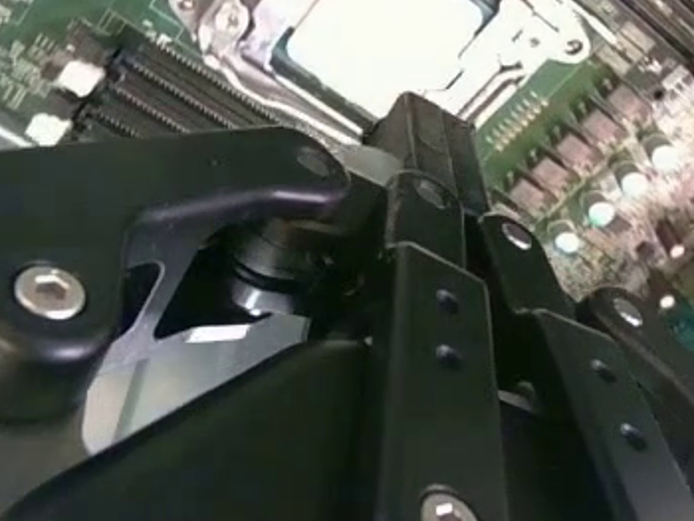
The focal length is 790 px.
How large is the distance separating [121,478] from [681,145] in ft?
0.724

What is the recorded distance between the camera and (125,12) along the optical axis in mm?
216

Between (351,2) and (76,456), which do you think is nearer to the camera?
(76,456)

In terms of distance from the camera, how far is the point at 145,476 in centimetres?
6.5

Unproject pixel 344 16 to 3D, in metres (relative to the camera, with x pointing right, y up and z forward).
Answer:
(-0.001, 0.066, 0.207)

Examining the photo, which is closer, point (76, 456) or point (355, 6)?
point (76, 456)

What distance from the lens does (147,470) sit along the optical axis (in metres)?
0.066

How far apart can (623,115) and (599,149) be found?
0.66 inches

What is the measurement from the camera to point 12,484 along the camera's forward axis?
0.222 ft

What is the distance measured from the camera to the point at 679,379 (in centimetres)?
10.6

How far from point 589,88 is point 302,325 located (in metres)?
0.143

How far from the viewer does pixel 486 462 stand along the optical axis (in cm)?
7.3

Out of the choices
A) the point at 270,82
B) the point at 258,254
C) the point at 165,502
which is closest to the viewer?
the point at 165,502

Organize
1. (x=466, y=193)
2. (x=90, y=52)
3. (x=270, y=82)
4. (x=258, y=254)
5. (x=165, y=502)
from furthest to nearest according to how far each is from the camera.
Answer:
1. (x=270, y=82)
2. (x=90, y=52)
3. (x=466, y=193)
4. (x=258, y=254)
5. (x=165, y=502)

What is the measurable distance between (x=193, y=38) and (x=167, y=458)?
17.3 centimetres

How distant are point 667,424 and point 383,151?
0.207 ft

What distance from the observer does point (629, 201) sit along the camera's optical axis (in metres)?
0.254

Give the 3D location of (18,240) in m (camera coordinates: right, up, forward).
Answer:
(-0.031, 0.002, 0.075)

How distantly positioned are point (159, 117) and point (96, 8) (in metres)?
0.036

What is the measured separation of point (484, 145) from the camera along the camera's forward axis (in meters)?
0.241

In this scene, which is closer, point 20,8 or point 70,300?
point 70,300

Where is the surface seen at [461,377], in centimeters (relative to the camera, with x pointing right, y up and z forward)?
(1.2, -1.2, 8.2)

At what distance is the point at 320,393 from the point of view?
3.21 inches
